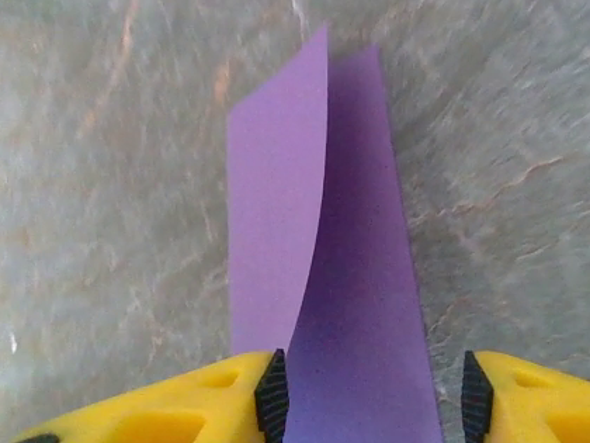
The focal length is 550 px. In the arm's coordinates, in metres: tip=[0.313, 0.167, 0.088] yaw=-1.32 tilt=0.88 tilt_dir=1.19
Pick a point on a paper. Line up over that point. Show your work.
Paper: pixel (340, 304)
Where the gripper would land: (569, 307)
Offset right in the picture ≈ -0.086 m
Offset up in the picture ≈ -0.011 m
Picture right, in the arm's axes = (cos(yaw), sin(yaw)) = (cos(-1.32), sin(-1.32)) = (0.248, -0.969)
Picture up, in the arm's axes = (-sin(yaw), cos(yaw)) = (0.969, 0.248)
Move = offset right · picture right + offset up · picture up = -0.086 · (0.248, -0.969) + (-0.011) · (0.969, 0.248) = (-0.032, 0.081) m
New position = tip + move = (0.313, 0.167) + (-0.032, 0.081) = (0.281, 0.248) m
Distance to move = √((-0.032)² + 0.081²) = 0.087 m
Lined up to begin with (within 0.02 m)? 0.087 ≥ 0.02, so no
